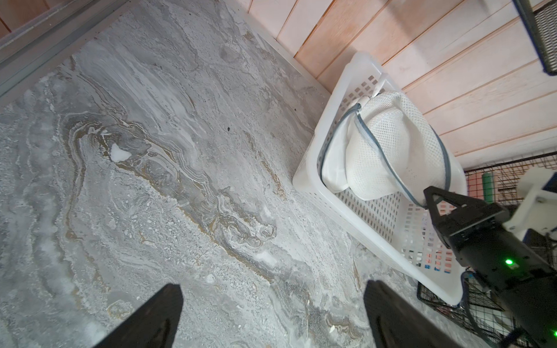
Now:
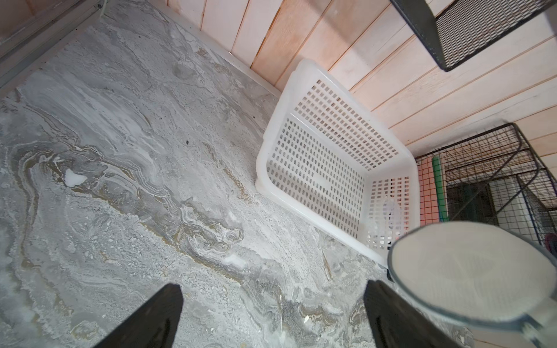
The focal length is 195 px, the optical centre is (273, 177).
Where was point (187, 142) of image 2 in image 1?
[228, 128]
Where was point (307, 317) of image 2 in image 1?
[333, 327]
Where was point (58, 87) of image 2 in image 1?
[110, 59]
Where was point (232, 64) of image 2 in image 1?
[277, 51]
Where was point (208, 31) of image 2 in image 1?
[255, 14]
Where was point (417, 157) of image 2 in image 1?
[465, 171]
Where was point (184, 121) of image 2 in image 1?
[227, 106]
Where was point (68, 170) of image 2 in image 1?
[114, 145]
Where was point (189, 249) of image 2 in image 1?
[223, 240]
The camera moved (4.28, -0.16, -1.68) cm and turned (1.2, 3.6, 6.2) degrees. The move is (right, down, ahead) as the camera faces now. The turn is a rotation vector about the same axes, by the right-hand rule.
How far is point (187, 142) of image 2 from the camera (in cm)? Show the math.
In image 1: (228, 128)
Lens distortion: small
Corrected for the turn = (228, 128) rotated by (-1.2, -3.6, -6.2) degrees = (210, 137)
Shift in x = 210 − 187 = 23 px
Pixels from centre = 210 − 273 = -63 px
Depth = (focal length × move right − pixels from centre × move ahead) / shift = (195 × 4.28 − (-63) × (-1.68)) / 23 = (834.6 − 105.84) / 23 = 728.76 / 23 = 31.7 cm
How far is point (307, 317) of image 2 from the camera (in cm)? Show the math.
In image 1: (333, 327)
Lens distortion: small, but non-square pixels can throw off triangulation
Depth by eye ≈ 33.0 cm
